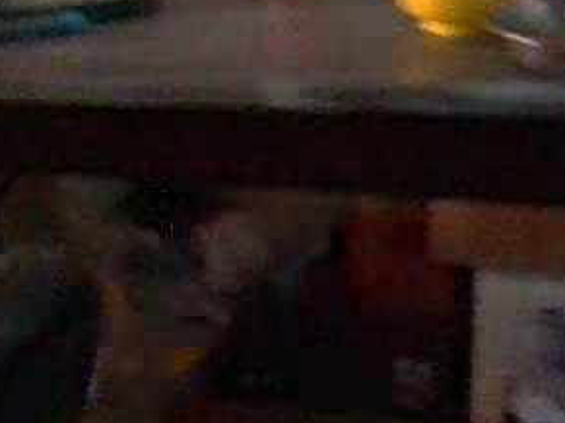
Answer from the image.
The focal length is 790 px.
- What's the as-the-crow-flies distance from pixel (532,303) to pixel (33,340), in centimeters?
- About 101.5 cm.
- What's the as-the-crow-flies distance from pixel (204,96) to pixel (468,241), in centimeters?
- About 59.6 cm.
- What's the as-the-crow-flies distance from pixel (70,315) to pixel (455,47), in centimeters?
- About 54.5 cm.
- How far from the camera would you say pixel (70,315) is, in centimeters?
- About 8.8 cm.
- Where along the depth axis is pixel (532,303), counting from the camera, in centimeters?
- About 102.3 cm.
